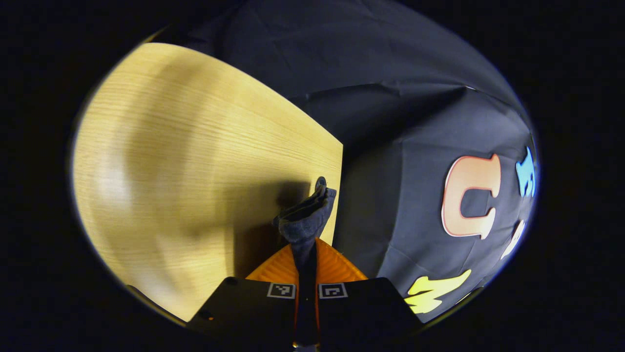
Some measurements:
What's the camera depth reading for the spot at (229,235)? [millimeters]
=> ~138 mm
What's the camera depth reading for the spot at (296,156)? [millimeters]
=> ~236 mm
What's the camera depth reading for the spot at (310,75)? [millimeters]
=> ~398 mm
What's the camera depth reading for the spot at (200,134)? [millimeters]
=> ~104 mm
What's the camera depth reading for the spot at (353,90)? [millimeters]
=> ~409 mm
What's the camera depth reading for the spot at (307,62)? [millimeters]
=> ~352 mm
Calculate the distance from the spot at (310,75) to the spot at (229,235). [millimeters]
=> ~518 mm
